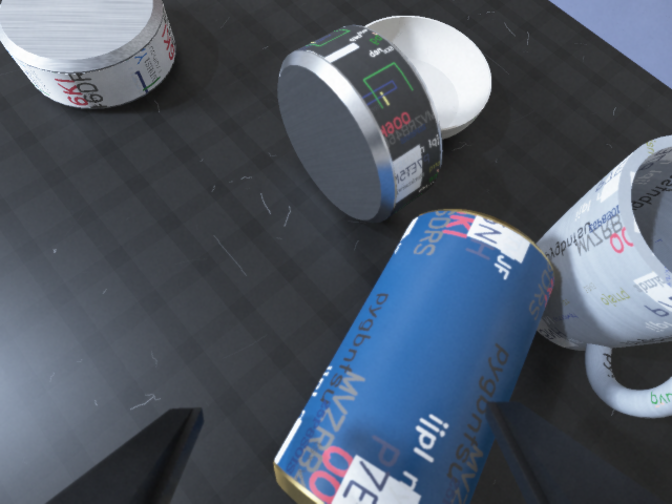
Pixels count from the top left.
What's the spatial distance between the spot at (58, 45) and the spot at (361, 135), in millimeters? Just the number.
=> 171
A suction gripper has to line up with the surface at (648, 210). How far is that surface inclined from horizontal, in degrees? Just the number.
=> 86
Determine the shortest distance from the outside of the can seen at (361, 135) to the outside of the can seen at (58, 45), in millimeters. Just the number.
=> 80
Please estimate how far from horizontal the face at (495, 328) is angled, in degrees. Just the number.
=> 18
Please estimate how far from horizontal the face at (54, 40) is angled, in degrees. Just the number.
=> 0
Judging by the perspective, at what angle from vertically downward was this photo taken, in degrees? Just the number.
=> 23
